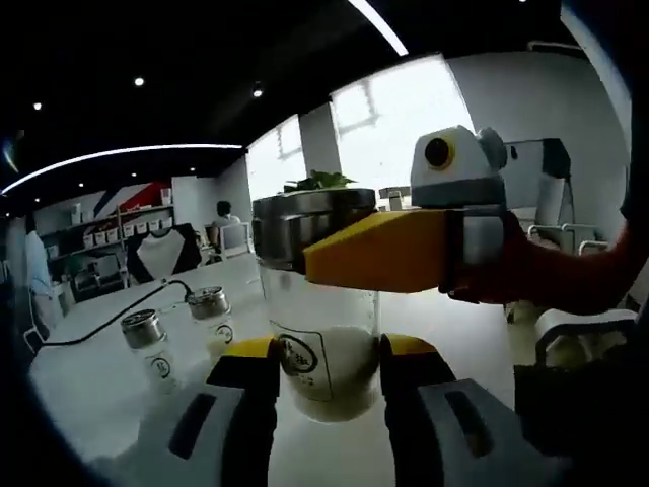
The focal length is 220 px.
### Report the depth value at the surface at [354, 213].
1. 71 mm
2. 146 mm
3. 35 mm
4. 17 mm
1

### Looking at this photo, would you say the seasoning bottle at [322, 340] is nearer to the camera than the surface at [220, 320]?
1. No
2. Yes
2

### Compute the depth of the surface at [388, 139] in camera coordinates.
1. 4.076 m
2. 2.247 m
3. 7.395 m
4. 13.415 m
2

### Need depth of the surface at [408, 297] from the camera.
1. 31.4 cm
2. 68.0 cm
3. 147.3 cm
1

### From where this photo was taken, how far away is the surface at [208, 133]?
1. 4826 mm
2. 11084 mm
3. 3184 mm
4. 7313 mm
3

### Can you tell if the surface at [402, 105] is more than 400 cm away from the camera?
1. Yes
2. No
2

